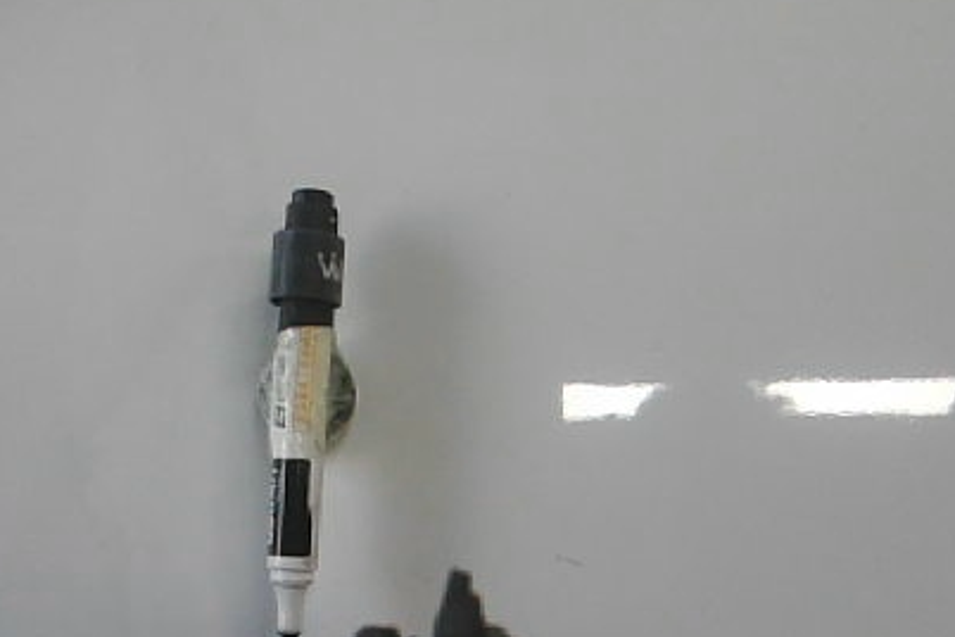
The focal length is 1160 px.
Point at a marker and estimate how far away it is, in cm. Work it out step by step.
Pixel: (305, 248)
Edges: (270, 422), (327, 426)
Size in pixels = √((327 - 270)² + (426 - 422)²) = 57 px
Physical size ≈ 1.7 cm
Depth = focal length · physical size / size in pixels = 1160 · 1.7 / 57 = 34.6 cm
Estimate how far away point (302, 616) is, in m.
0.345
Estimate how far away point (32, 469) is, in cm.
36.7
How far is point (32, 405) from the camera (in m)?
0.369
